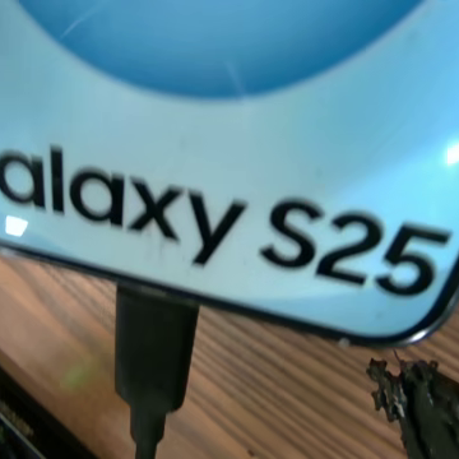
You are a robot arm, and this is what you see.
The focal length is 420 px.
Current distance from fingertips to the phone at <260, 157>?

67 millimeters

